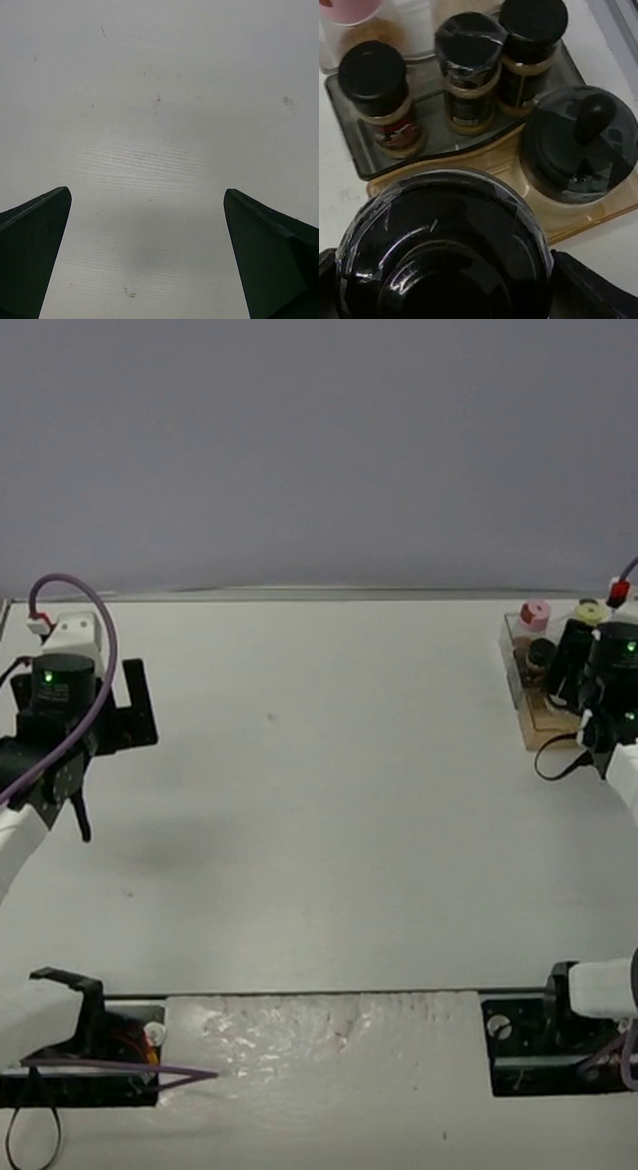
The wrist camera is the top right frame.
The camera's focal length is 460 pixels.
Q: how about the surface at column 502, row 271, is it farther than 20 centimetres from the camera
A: No.
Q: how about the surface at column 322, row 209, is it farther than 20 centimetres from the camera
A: Yes.
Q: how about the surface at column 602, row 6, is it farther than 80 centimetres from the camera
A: No.
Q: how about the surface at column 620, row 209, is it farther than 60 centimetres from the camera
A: No.
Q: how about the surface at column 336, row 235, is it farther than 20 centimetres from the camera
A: Yes.
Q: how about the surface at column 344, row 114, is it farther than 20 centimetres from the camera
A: Yes.
